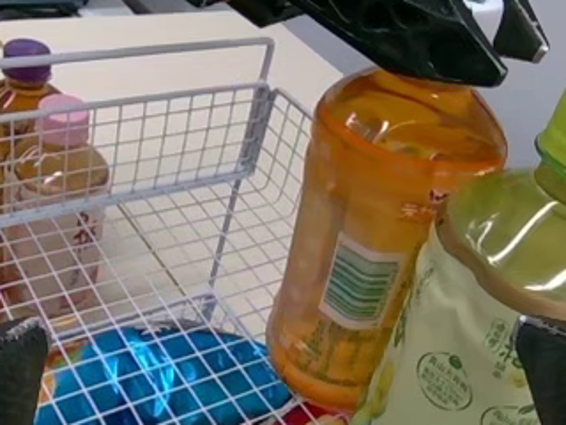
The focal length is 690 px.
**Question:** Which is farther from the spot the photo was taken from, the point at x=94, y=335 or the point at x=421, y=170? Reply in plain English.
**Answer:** I think the point at x=94, y=335.

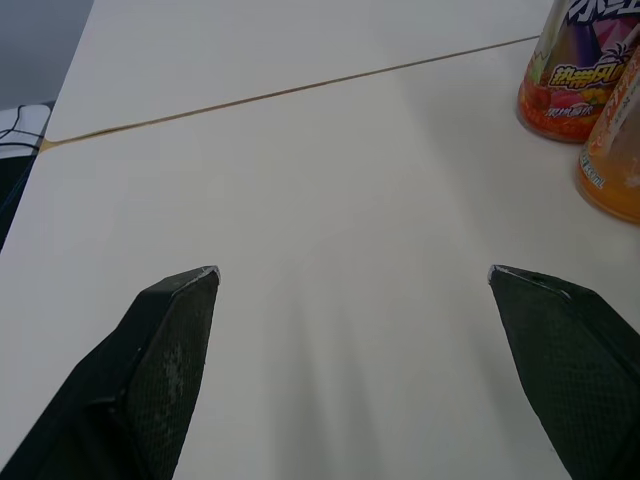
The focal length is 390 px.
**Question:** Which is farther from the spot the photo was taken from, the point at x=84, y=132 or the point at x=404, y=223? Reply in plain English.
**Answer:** I think the point at x=84, y=132.

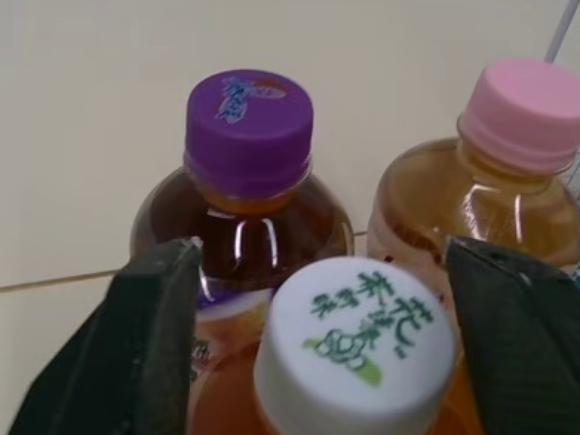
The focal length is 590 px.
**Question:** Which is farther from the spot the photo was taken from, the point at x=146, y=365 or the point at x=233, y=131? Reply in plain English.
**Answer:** I think the point at x=233, y=131.

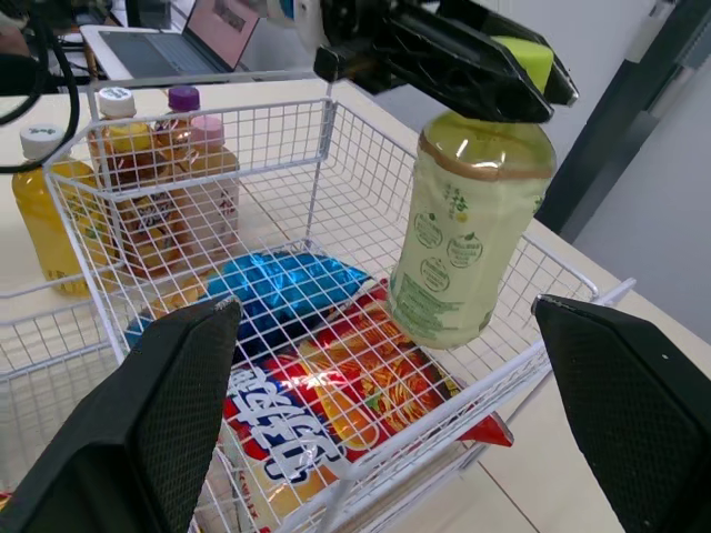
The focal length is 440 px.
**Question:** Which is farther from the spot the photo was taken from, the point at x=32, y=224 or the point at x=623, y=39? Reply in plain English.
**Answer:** I think the point at x=623, y=39.

